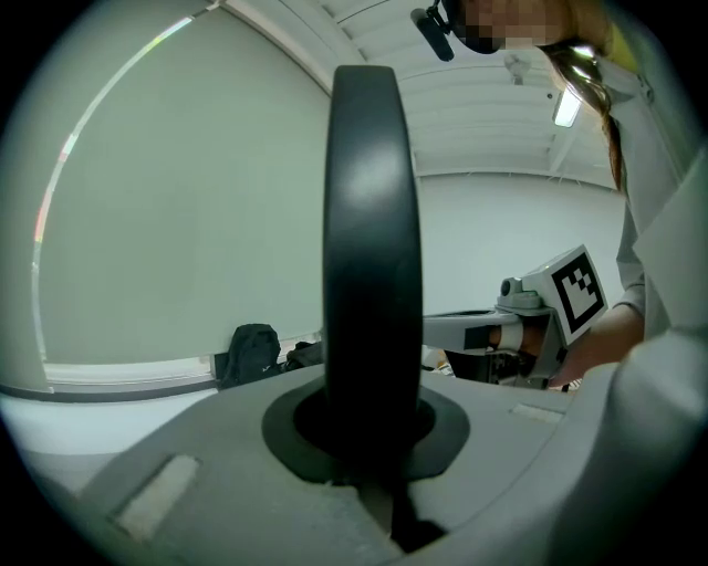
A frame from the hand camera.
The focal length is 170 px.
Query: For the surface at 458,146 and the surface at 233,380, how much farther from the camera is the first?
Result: 1.008 metres
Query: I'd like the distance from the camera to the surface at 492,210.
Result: 1.699 metres
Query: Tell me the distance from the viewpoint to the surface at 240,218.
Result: 0.663 metres
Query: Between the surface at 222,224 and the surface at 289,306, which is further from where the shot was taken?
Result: the surface at 289,306
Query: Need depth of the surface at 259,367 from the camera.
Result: 0.631 metres
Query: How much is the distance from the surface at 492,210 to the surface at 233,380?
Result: 2.879 metres
